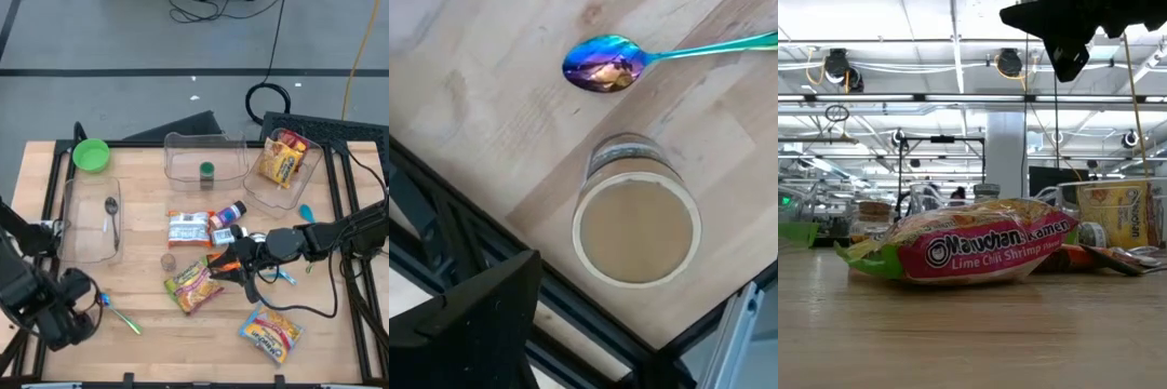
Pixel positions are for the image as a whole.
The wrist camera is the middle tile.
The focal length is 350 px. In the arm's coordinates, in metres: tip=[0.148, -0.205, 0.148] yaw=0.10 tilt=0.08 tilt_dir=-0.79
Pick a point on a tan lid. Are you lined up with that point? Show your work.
Tan lid: at (634, 221)
Going straight down, the gripper lands at: (642, 200)
Error right in the picture: about -0.004 m
Error up in the picture: about -0.010 m
Picture right, in the arm's axes = (cos(yaw), sin(yaw)) = (cos(0.10), sin(0.10)) = (0.995, 0.100)
Picture up, in the arm's axes = (-sin(yaw), cos(yaw)) = (-0.100, 0.995)
Move = error right * picture right + error up * picture up = -0.004 * (0.995, 0.100) + (-0.010) * (-0.100, 0.995) = (-0.003, -0.010) m
Target = tip + move = (0.148, -0.205) + (-0.003, -0.010) = (0.145, -0.215) m
Distance to move = sqrt((-0.003)^2 + (-0.010)^2) = 0.010 m
Lined up (within 0.02 m)? 0.010 < 0.02, so yes
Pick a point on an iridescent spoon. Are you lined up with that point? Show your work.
Iridescent spoon: at (686, 52)
Going straight down, the gripper lands at: (642, 200)
Error right in the picture: about 0.038 m
Error up in the picture: about 0.058 m
Picture right, in the arm's axes = (cos(yaw), sin(yaw)) = (cos(0.10), sin(0.10)) = (0.995, 0.100)
Picture up, in the arm's axes = (-sin(yaw), cos(yaw)) = (-0.100, 0.995)
Move = error right * picture right + error up * picture up = 0.038 * (0.995, 0.100) + 0.058 * (-0.100, 0.995) = (0.032, 0.062) m
Target = tip + move = (0.148, -0.205) + (0.032, 0.062) = (0.180, -0.143) m
Distance to move = sqrt(0.032^2 + 0.062^2) = 0.070 m
Lined up (within 0.02 m)? 0.070 >= 0.02, so no
